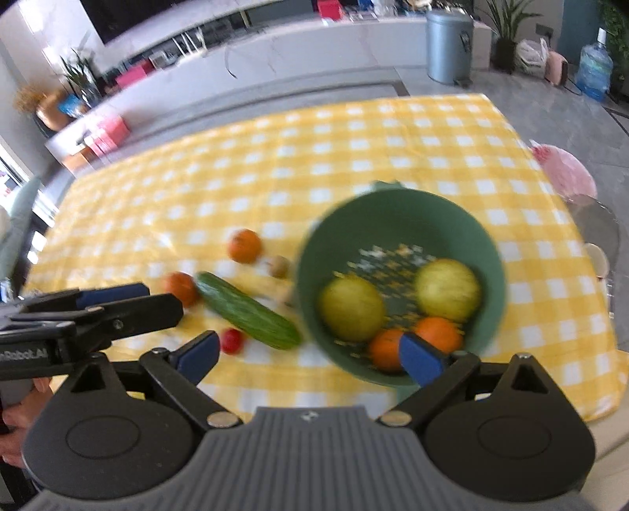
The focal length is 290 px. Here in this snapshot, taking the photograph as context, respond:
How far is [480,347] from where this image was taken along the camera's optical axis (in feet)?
0.707

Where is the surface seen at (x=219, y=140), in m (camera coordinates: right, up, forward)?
(-0.188, 0.256, 0.556)

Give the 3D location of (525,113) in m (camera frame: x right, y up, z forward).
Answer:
(1.115, 0.778, 1.063)

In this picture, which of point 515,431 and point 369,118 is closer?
point 515,431

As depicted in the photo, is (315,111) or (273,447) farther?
(315,111)

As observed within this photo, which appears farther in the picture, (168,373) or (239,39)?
(239,39)

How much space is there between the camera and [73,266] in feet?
1.581

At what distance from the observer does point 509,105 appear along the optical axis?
1.108 meters

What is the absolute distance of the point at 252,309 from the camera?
1.038 ft

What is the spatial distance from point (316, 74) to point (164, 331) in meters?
1.640

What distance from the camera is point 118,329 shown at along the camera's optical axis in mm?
122

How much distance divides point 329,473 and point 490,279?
0.264 metres

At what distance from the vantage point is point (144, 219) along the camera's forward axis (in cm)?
48.6

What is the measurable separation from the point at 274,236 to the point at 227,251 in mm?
70

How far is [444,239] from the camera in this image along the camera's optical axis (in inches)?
11.47

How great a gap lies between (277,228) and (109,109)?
2087mm

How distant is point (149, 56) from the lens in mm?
1445

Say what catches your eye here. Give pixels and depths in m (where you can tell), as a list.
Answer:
- grey metal pedal bin [449,46]: 1.029 m
- long dark green cucumber [247,310]: 0.316 m
- round orange fruit [180,288]: 0.355 m
- small red tomato [232,340]: 0.324 m
- round green plastic bowl [400,212]: 0.308 m
- blue water jug [595,71]
